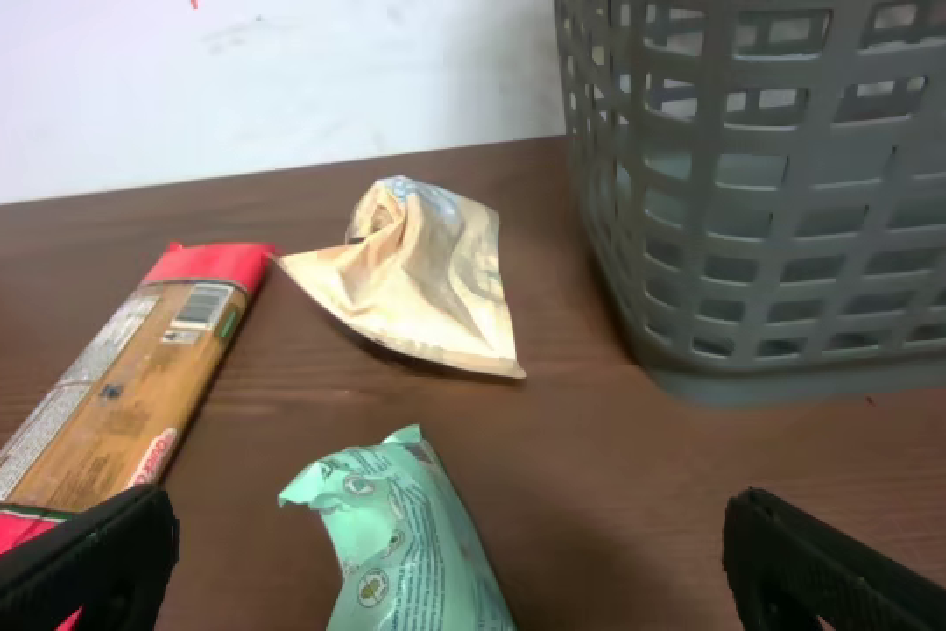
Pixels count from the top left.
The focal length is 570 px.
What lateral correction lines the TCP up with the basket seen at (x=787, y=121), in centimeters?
right 11.6 centimeters

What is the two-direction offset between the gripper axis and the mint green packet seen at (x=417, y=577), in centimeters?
left 1.0 centimeters and down 9.6 centimeters

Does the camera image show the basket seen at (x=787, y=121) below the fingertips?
no

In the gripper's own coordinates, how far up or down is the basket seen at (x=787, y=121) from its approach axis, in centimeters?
up 4.7 centimeters

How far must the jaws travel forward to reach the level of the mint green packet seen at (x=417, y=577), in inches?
2.6 inches

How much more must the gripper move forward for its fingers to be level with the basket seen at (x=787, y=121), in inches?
5.2 inches

